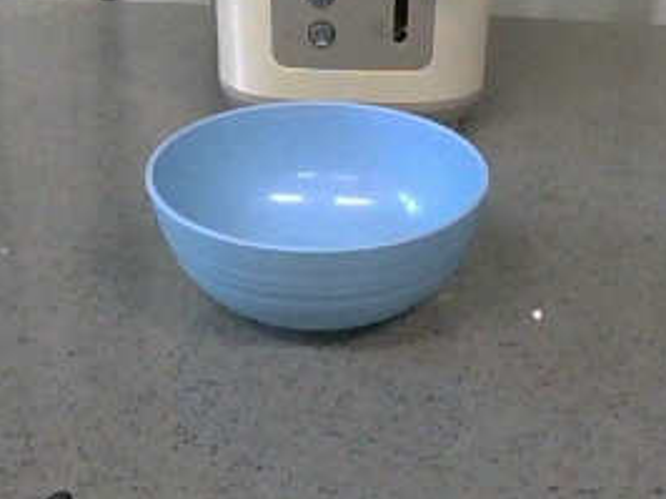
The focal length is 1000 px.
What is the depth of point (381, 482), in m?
0.334
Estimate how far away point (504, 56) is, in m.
0.718
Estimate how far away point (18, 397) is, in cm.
36.4
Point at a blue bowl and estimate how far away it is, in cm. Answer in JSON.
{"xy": [316, 216], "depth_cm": 46.1}
